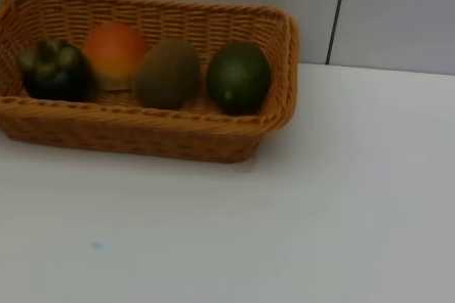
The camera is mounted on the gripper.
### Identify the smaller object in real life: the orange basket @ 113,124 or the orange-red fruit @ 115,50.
The orange-red fruit

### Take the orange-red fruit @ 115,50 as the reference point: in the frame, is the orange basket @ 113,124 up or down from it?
Down

